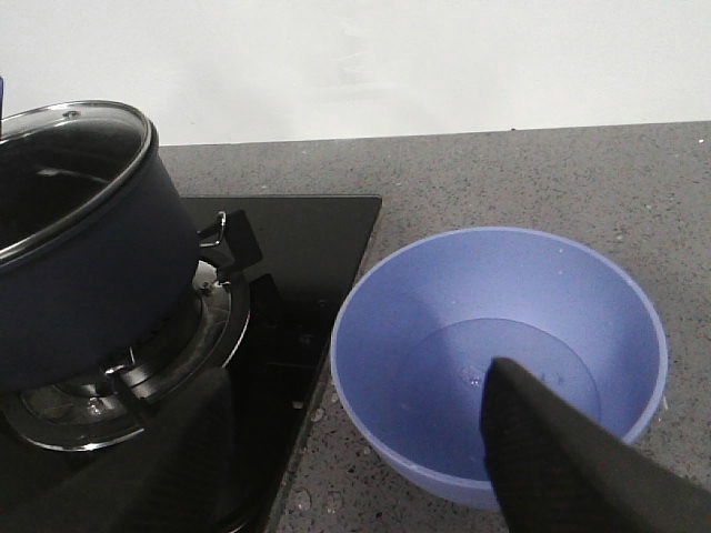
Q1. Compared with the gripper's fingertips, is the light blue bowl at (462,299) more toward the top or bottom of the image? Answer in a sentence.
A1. The light blue bowl at (462,299) is nearer the top of the image than the gripper's fingertips.

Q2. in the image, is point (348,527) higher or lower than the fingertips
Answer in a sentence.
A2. In the image, point (348,527) appears lower than the fingertips.

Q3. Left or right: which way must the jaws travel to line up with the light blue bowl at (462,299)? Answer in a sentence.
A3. In this image, the light blue bowl at (462,299) sits on the gripper's right.

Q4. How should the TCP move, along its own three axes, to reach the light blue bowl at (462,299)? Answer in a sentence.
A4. Measured from the fingertips in the gripper's own frame, the light blue bowl at (462,299) lies 6.2 cm to the right, 6.5 cm down and 19.0 cm forward.

